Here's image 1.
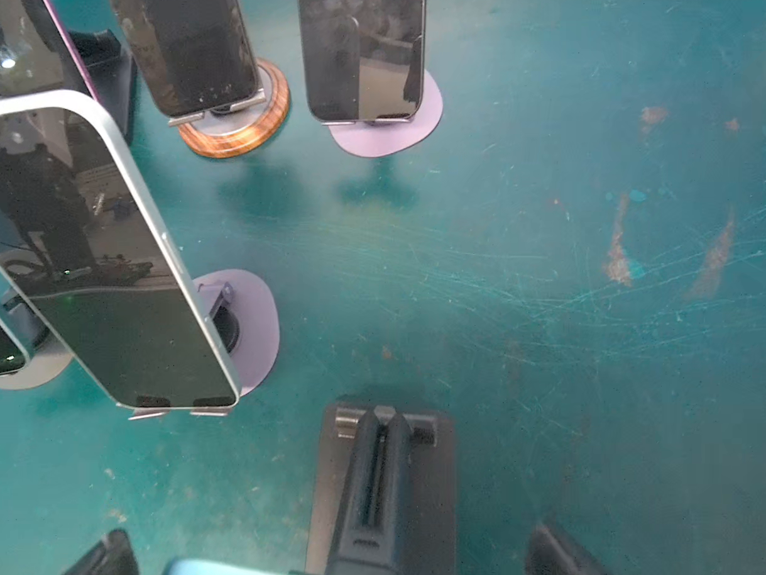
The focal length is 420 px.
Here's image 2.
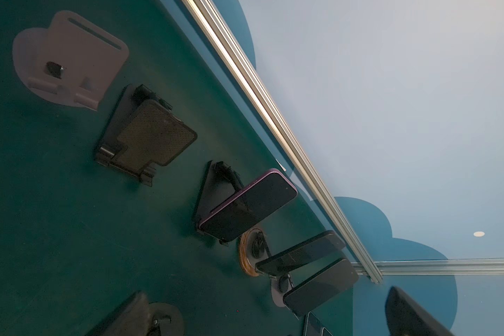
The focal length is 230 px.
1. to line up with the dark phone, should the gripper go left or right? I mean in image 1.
Left
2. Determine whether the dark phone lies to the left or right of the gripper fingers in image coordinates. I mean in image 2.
Right
